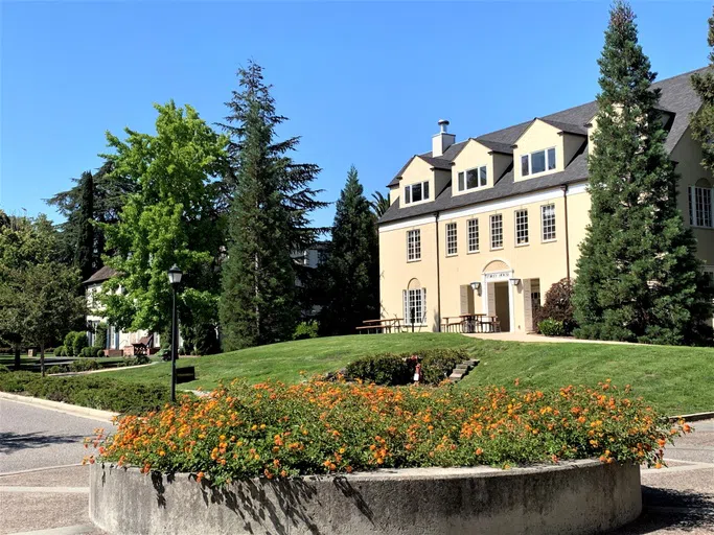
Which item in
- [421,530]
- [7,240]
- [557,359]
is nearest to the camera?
[421,530]

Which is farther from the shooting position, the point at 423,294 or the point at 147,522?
the point at 423,294

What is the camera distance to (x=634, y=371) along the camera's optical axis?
17328 mm

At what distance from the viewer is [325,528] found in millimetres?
5855

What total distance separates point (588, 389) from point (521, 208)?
25.4 meters

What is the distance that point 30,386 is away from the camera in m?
22.9

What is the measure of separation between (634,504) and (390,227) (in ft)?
114

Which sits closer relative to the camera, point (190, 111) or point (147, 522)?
point (147, 522)

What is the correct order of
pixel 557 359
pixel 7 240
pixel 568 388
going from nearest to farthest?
pixel 568 388 < pixel 557 359 < pixel 7 240

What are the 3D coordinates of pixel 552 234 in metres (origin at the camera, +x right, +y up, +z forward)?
(9.01, 1.52, 31.50)

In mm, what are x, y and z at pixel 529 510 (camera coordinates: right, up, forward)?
(1540, -2170, 6105)

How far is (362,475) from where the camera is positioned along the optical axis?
593 centimetres

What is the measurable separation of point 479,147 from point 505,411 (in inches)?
1198

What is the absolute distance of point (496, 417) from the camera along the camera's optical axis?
24.2ft

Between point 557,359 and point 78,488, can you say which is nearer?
point 78,488

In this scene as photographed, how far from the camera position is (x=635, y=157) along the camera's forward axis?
86.8ft

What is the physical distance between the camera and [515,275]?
33031mm

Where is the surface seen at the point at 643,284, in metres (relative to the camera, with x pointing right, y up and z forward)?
(10.64, -0.64, 25.39)

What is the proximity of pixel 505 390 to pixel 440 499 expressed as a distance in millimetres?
3377

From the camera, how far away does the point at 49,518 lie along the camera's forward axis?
724 centimetres

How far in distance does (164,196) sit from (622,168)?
75.1 feet

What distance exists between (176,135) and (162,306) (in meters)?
9.31

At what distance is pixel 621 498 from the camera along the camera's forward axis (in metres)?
6.77
